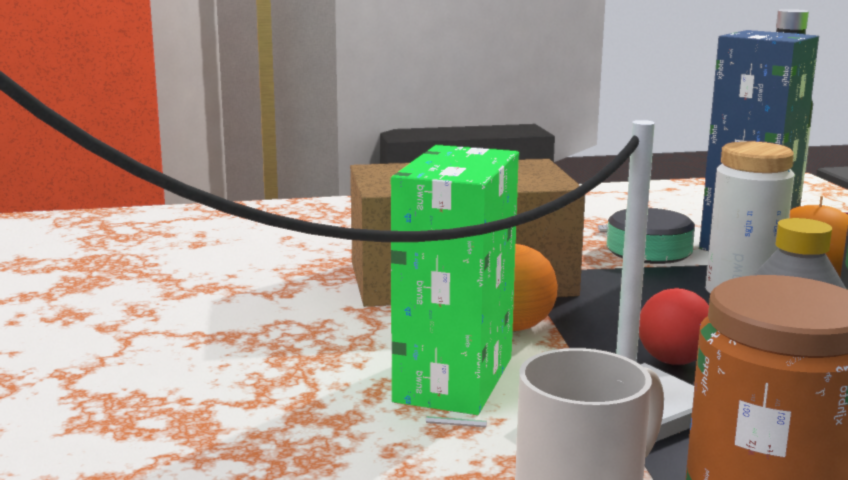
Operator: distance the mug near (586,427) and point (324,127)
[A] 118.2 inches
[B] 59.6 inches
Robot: [A]
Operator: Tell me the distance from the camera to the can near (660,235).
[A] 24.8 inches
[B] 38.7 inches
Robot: [B]
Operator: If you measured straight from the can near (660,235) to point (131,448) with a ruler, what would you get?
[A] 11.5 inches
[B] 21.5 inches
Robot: [B]
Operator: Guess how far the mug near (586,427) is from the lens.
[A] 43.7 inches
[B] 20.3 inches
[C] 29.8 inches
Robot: [B]
